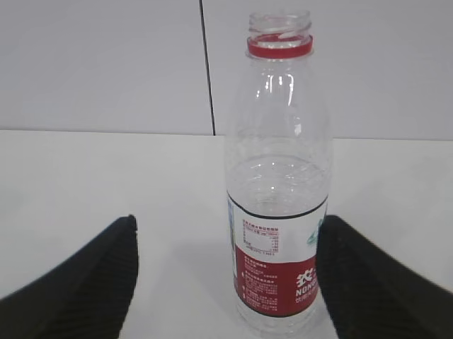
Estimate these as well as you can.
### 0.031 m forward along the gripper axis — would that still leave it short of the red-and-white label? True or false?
True

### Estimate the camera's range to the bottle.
I'd estimate 0.179 m.

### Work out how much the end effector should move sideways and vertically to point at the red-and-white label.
Shift 0.030 m right and 0.059 m down.

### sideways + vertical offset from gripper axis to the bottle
Needs 0.028 m right and 0.008 m up to point at the bottle.

